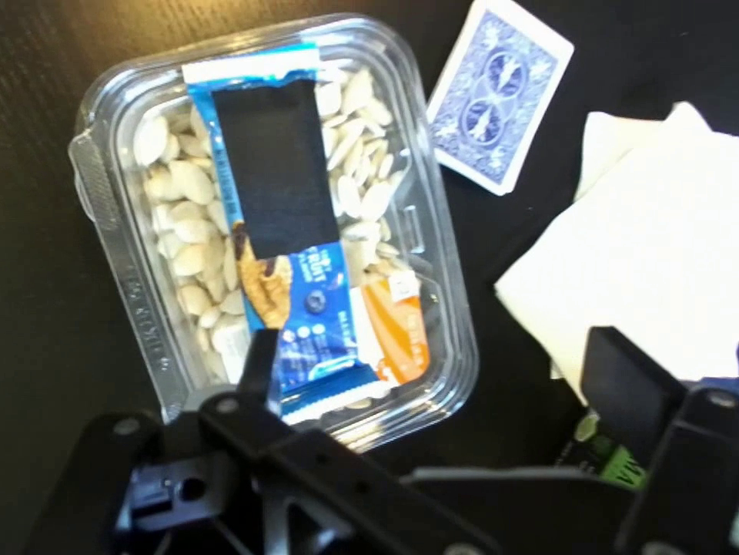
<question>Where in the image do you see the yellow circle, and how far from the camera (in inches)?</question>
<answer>not in view</answer>
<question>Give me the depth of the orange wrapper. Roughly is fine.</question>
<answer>around 10 in</answer>
